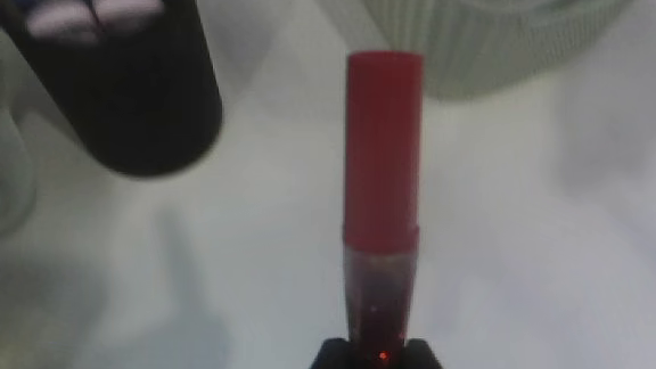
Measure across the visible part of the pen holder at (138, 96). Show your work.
Real size ≈ 7.1 cm
Opposite edges: (60, 109), (210, 62)
Size in the image = √((210 - 60)² + (109 - 62)²) = 157 px
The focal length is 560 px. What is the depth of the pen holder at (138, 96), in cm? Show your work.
Depth = focal length · real size / size in the image = 560 · 7.1 / 157 = 25.3 cm
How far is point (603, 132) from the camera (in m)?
0.355
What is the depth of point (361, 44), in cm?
36.2
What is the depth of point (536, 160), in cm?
34.3
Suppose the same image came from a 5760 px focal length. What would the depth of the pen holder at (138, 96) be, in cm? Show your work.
Depth = focal length · real size / size in the image = 5760 · 7.1 / 157 = 260.5 cm
